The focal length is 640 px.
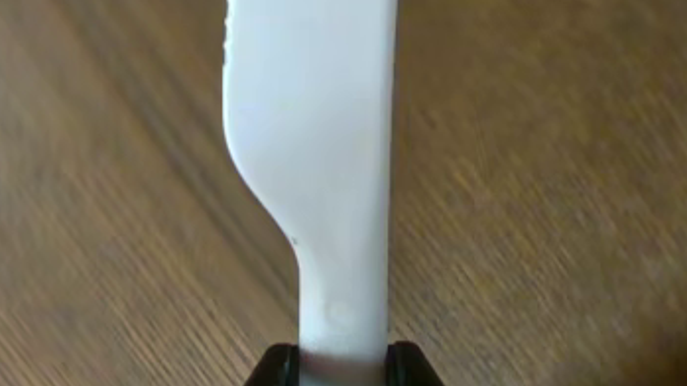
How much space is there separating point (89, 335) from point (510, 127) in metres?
0.122

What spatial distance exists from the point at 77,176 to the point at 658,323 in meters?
0.158

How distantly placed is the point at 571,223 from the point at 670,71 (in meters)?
0.048

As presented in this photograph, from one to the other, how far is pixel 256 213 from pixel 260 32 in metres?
0.091

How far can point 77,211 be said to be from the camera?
0.166m

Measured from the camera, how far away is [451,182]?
0.167 m

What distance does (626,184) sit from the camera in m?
0.168

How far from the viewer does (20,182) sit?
0.165m

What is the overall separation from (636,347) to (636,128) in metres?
0.058

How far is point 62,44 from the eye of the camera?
0.529 ft

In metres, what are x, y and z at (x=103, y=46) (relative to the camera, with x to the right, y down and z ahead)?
(-0.061, -0.038, 0.161)

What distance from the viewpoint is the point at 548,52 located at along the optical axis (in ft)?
0.538

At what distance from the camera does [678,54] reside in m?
0.165

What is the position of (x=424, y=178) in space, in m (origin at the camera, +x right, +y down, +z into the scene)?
(0.021, -0.004, 0.166)

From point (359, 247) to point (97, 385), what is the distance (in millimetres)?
116

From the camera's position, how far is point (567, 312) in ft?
0.561

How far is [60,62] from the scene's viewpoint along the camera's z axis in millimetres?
162

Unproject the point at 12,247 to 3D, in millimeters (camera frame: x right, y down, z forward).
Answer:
(-85, 14, 166)
